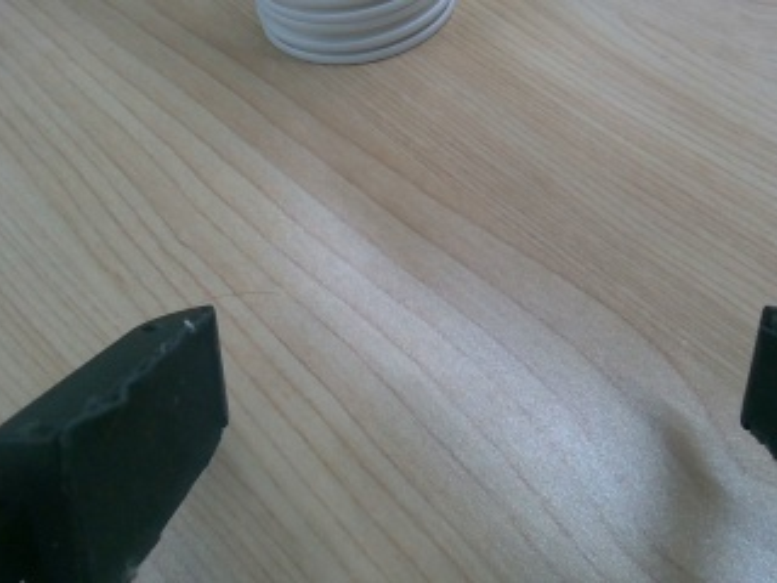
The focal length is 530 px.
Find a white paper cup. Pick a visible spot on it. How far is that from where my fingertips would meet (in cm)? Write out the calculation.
Where the fingertips would meet: pixel (477, 321), depth ~ 11.2 cm
White paper cup: pixel (329, 30), depth ~ 17.0 cm
Forward = object depth - fingertip depth = 17.0 - 11.2 = 5.8 cm
Right of the fingertips ~ -4.4 cm
Down from the fingertips ~ -9.1 cm
Distance = sqrt(forward**2 + right**2 + down**2) = sqrt(5.8**2 + (-4.4)**2 + (-9.1)**2) = 11.7 cm
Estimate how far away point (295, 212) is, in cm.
14.9
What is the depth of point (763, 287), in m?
0.127
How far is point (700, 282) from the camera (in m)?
0.129
